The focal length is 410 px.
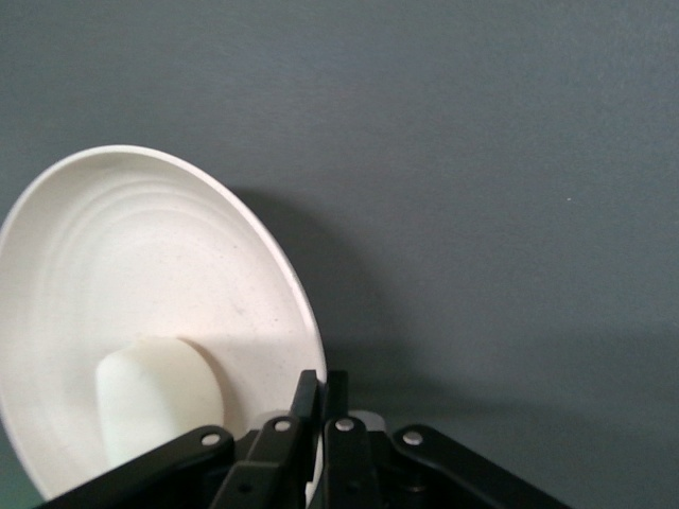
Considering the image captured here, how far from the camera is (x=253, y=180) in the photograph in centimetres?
21.0

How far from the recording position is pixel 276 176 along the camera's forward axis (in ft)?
0.679

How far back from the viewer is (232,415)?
192 millimetres

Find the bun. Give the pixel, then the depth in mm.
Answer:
[153, 398], 166 mm

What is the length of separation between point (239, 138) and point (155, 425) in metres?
0.139

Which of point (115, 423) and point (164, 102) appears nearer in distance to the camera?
point (115, 423)

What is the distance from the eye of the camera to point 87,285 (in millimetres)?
205

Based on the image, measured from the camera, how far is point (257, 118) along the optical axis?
0.677 feet

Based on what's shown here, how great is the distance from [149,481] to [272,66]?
0.182 meters

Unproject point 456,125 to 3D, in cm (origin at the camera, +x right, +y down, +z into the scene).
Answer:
(5.1, -5.8, 18.3)

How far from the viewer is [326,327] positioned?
0.680ft

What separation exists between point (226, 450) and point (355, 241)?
11.5cm

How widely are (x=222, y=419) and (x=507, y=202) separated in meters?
0.161

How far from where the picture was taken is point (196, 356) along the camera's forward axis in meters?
0.189

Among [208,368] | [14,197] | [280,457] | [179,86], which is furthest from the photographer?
[14,197]

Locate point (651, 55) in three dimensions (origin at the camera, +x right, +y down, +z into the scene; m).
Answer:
(0.123, -0.080, 0.161)

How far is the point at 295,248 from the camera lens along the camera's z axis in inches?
8.18

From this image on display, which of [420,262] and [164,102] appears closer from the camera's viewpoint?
[420,262]
